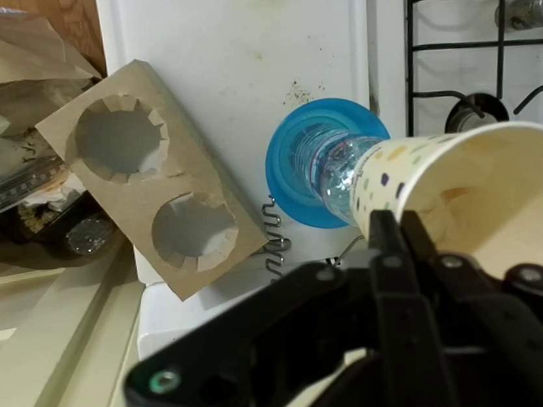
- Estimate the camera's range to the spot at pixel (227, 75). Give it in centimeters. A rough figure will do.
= 52
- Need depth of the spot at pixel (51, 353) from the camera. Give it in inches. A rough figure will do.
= 23
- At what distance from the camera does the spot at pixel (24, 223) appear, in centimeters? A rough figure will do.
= 71
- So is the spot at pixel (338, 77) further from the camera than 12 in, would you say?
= yes
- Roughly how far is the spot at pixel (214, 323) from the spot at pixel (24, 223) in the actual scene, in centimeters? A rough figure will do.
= 69
